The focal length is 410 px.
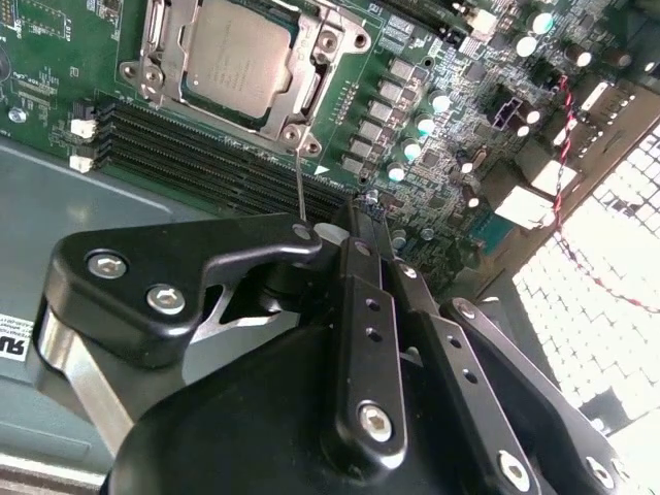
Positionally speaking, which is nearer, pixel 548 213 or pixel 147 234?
pixel 147 234

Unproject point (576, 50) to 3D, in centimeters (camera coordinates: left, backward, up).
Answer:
(-10.5, -17.1, 8.3)

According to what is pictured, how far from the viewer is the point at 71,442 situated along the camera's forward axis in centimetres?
12.6

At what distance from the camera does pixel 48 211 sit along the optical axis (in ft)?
0.65

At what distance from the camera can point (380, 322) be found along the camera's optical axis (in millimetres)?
88

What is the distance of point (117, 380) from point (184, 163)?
6.80 inches

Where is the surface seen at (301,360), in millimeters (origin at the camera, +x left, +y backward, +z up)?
(5, -78, -22)

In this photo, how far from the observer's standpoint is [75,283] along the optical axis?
0.07 metres

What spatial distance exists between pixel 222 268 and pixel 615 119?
18.3cm

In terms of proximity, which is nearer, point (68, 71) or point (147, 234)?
point (147, 234)

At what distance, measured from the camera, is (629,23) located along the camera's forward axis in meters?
0.17

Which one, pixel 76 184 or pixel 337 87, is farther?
pixel 76 184

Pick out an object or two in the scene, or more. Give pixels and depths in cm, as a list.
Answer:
- cpu cover (308,95): 19.0 cm
- mobo (40,62): 19.2 cm

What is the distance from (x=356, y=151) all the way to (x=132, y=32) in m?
0.12

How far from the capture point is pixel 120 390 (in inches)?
2.51

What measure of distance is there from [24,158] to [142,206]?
65 millimetres

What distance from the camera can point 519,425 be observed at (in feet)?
0.30

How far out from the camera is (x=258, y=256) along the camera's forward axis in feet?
0.32
